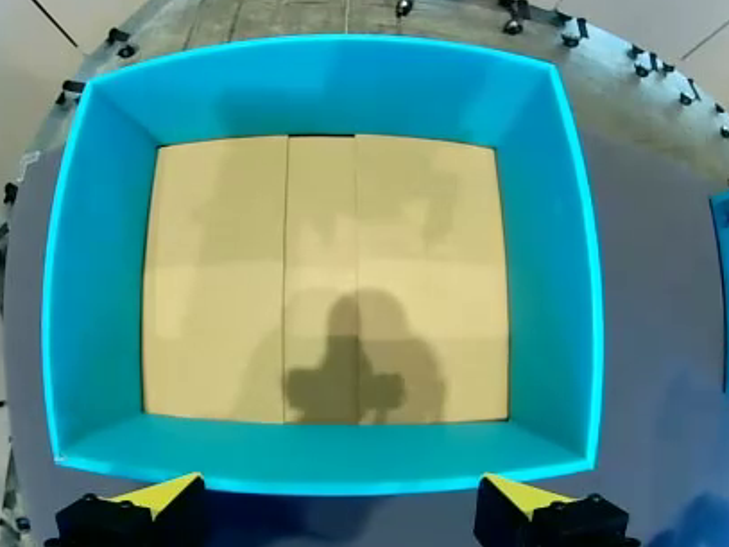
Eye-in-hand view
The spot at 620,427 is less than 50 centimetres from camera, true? Yep
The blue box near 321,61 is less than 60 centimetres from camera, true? Yep
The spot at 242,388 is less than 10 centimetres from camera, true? Nope
